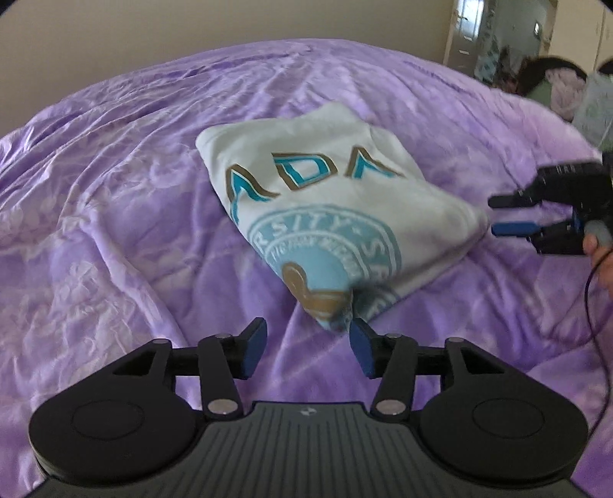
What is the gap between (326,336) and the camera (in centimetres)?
21.9

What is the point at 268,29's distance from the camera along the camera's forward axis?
1.41 metres

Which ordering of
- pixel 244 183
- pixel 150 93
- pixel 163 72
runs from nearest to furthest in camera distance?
1. pixel 244 183
2. pixel 150 93
3. pixel 163 72

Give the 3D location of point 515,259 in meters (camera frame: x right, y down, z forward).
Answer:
(0.242, 0.004, 0.270)

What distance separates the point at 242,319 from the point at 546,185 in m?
0.32

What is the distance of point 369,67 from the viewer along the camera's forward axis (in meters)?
0.67

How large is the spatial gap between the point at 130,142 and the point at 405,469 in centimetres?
53.1

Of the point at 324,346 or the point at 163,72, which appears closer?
the point at 324,346

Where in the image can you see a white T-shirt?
(325,215)

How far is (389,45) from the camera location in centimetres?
182.1

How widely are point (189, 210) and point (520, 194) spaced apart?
14.10 inches

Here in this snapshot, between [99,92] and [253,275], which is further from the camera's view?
[99,92]

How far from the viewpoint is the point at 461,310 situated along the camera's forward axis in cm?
23.4

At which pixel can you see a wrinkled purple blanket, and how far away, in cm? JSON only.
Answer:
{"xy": [115, 215], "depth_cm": 27.9}

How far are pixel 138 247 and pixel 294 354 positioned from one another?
0.19 metres

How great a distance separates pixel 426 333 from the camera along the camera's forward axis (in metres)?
0.22

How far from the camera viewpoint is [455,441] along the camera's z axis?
44 millimetres

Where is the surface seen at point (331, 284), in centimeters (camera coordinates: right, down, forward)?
(1.6, 2.0, 20.5)

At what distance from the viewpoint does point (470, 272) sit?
263 millimetres
